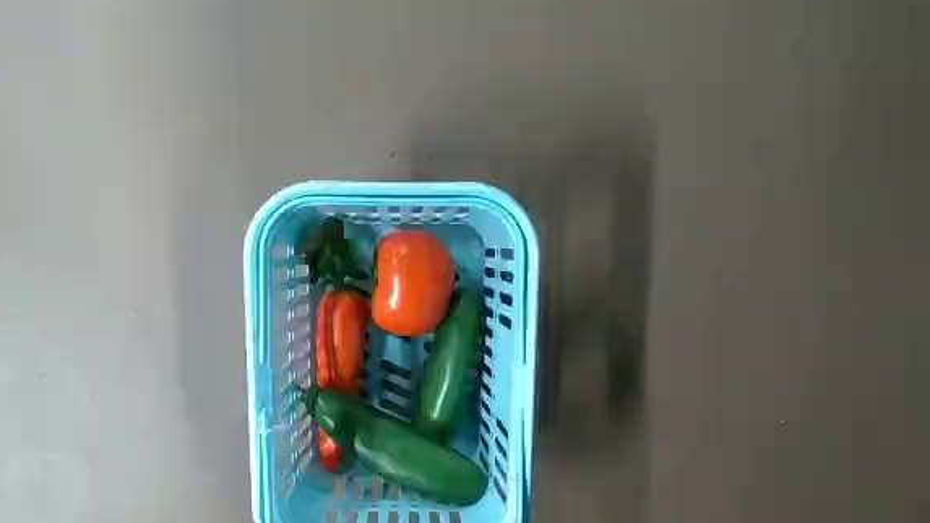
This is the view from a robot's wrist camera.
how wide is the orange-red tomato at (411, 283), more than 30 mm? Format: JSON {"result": true}
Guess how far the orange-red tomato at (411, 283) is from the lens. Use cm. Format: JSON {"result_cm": 50.0}
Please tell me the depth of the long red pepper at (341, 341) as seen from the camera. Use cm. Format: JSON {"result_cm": 54.1}
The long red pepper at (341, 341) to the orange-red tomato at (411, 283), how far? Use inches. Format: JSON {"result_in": 3.4}
